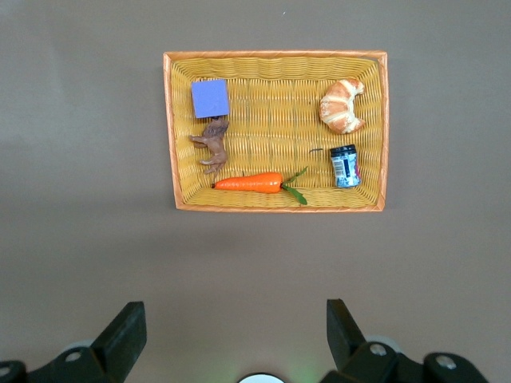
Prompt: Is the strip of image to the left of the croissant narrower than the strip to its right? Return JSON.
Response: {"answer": "no"}

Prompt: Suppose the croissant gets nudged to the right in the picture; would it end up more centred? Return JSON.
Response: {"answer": "no"}

